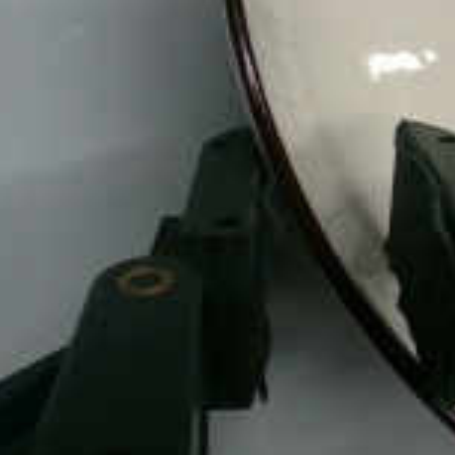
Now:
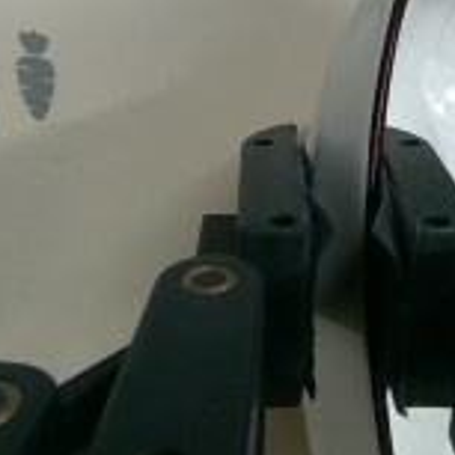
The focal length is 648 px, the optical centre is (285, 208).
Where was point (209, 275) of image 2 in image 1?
on the gripper
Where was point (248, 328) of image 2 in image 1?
on the gripper
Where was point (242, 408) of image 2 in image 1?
on the gripper
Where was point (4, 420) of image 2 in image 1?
on the gripper
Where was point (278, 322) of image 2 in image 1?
on the gripper
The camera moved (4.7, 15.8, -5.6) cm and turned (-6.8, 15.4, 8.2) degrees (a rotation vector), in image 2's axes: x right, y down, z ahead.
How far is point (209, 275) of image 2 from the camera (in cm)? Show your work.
Same point in image 1: it moves with the camera, so can't triangulate
Depth ~ 7.9 cm
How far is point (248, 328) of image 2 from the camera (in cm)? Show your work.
Same point in image 1: it moves with the camera, so can't triangulate
Depth ~ 6.8 cm
